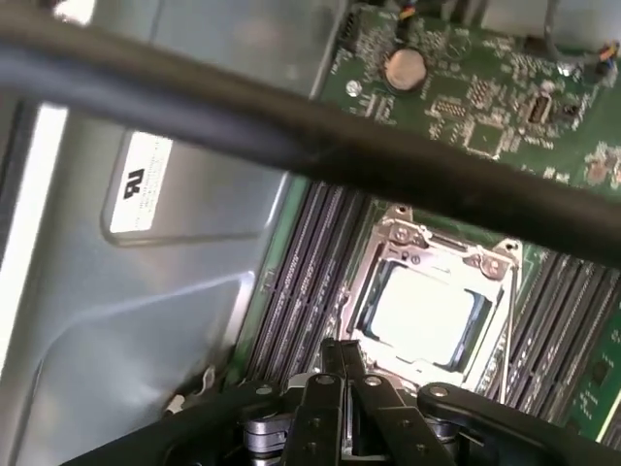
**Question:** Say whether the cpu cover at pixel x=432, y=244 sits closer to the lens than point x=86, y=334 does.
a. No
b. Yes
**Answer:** a

